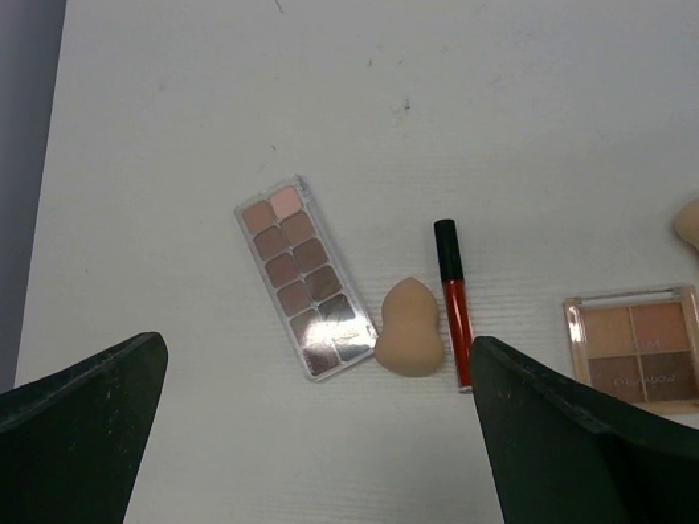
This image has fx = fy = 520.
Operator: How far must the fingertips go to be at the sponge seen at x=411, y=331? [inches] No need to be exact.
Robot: 6 in from the fingertips.
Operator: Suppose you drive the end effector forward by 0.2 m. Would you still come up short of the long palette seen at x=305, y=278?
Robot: No.
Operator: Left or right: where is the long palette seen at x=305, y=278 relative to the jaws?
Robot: left
